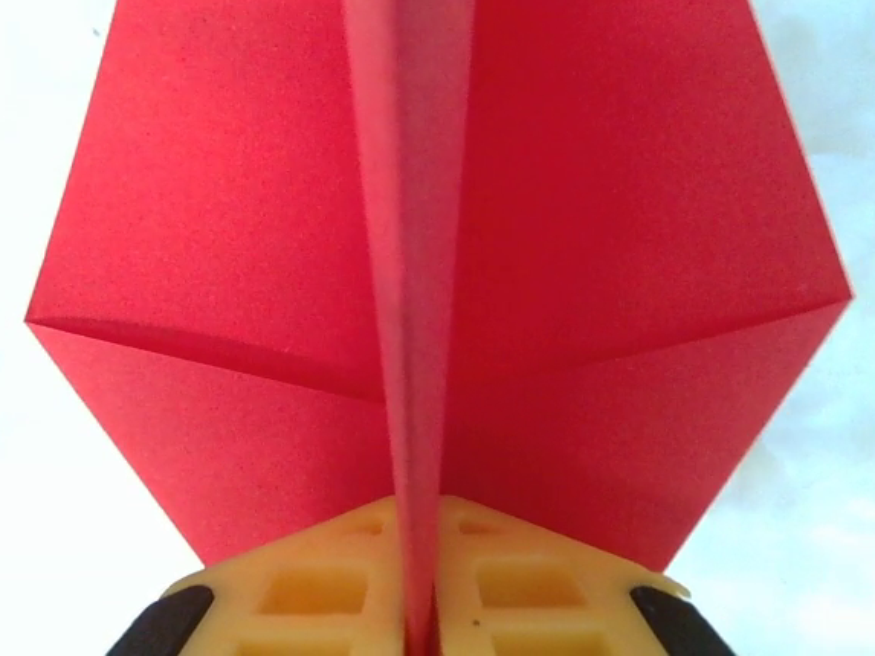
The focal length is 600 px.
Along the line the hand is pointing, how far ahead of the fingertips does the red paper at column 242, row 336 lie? 0.5 in
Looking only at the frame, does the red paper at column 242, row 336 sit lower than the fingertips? no
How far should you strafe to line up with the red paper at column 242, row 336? 1.1 in to the left
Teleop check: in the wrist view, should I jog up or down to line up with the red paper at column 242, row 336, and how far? 1.0 in up
